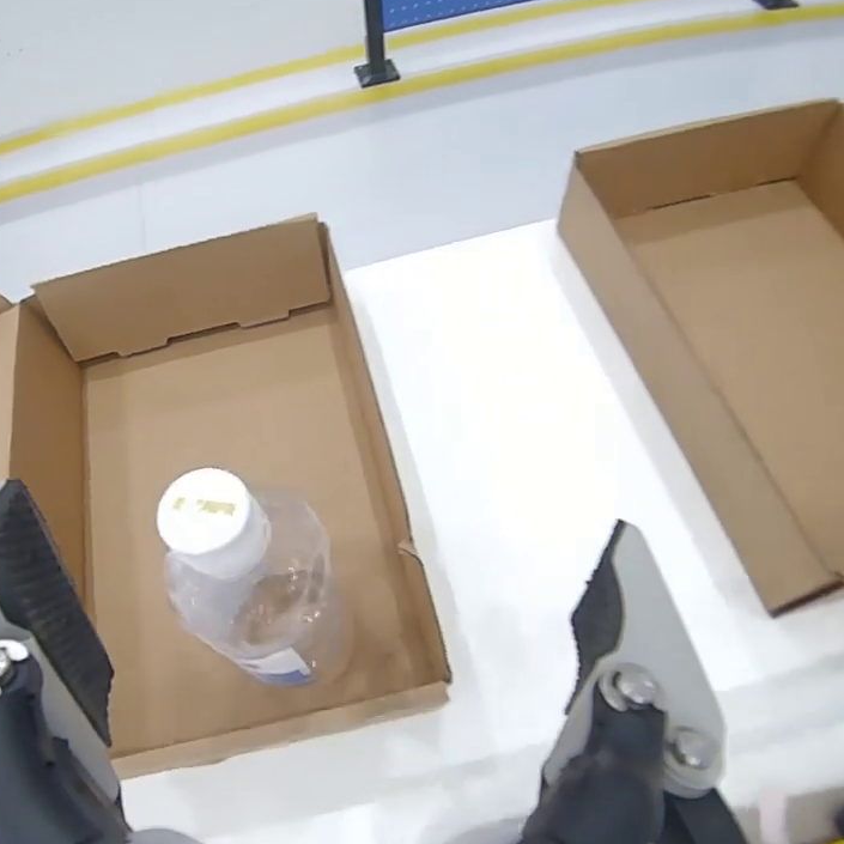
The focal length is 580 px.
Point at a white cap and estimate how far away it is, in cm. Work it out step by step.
Pixel: (211, 518)
Opposite edges: (178, 477), (247, 572)
Apparent size = √((247 - 178)² + (572 - 477)²) = 117 px
True size ≈ 3.6 cm
Depth = focal length · true size / apparent size = 580 · 3.6 / 117 = 17.8 cm
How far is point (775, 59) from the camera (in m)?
1.770
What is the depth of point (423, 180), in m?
1.689
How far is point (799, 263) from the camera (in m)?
0.404
